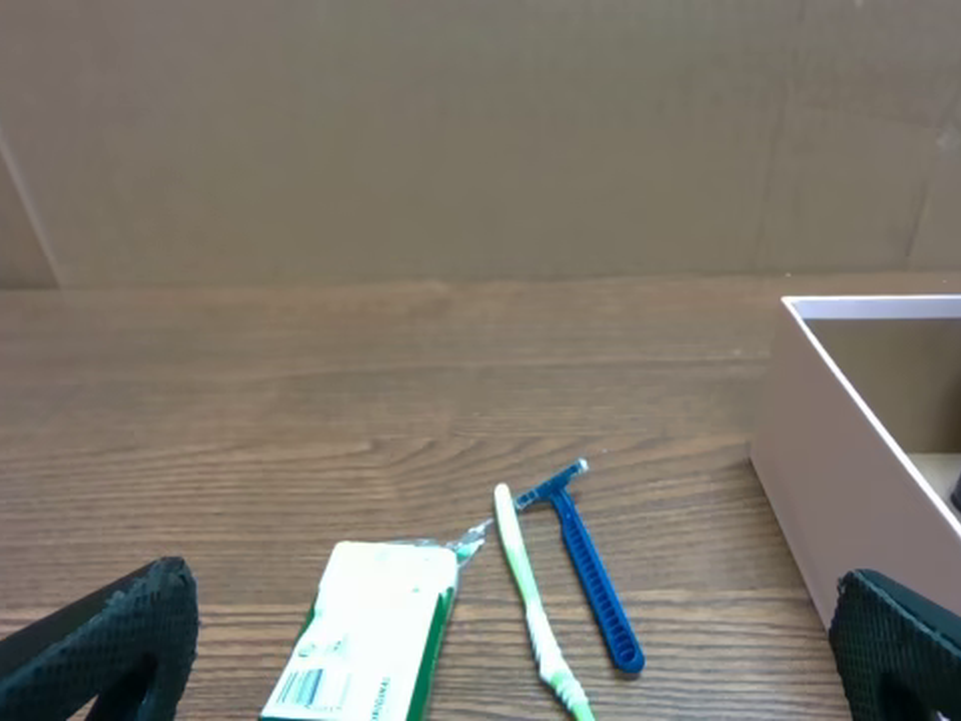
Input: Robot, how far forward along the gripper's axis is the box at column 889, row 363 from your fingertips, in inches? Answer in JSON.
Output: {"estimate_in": 9.4}
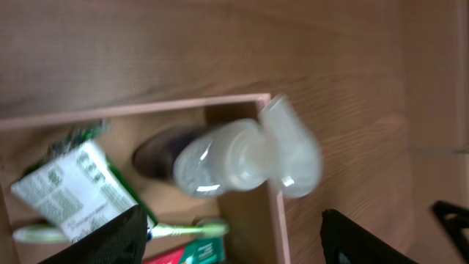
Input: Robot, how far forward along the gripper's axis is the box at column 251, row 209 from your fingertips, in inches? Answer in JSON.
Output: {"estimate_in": 3.9}
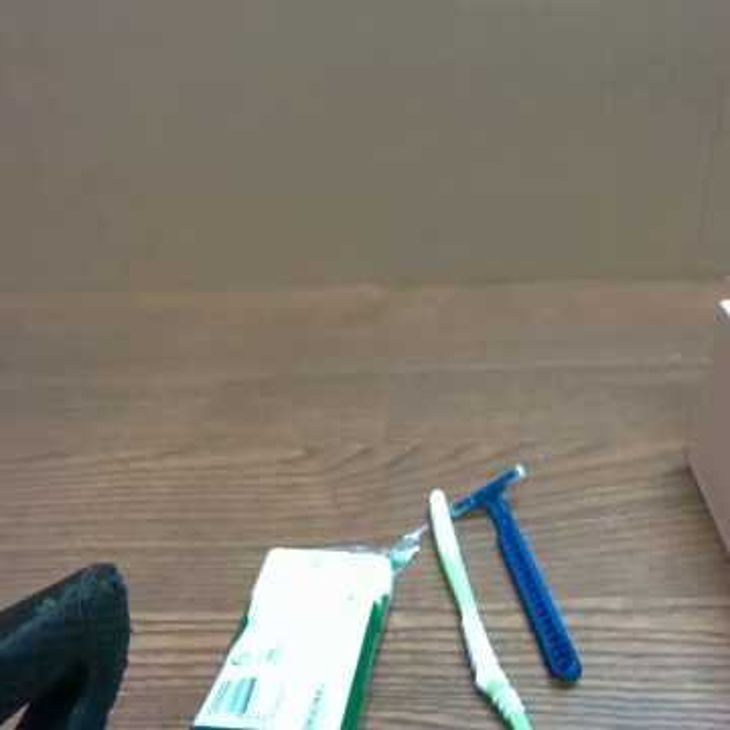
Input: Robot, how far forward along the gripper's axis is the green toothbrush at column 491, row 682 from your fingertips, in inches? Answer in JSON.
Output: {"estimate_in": 4.1}
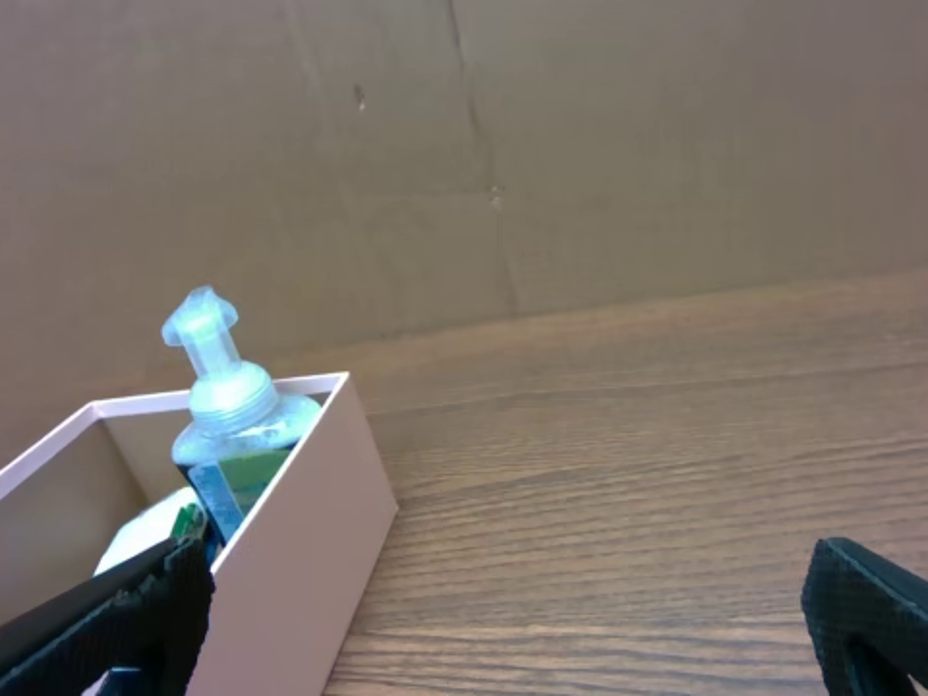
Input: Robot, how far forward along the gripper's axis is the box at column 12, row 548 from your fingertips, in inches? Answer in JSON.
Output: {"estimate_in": 7.7}
